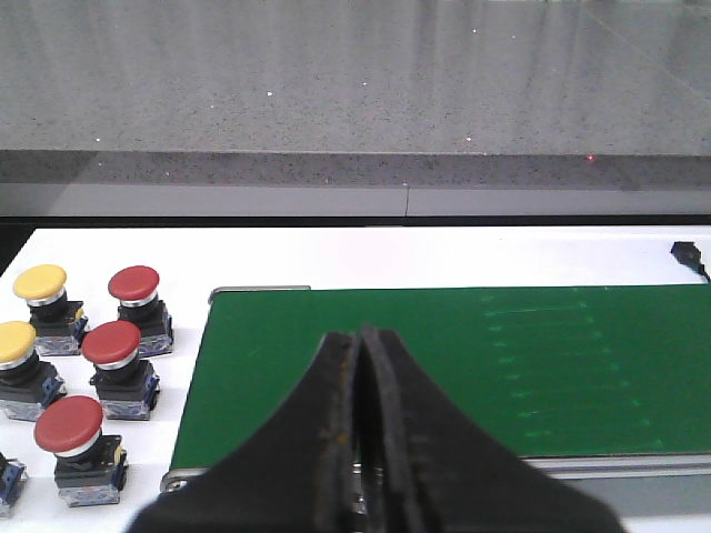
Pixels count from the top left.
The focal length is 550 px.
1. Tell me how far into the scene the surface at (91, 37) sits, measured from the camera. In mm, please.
838 millimeters.
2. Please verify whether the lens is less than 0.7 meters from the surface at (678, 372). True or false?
True.
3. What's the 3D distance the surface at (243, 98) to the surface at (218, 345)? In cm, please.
38.0 centimeters.
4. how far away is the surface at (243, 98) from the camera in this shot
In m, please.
0.672 meters.
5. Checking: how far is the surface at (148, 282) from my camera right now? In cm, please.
43.3 centimeters.
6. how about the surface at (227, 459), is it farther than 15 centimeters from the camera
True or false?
False.
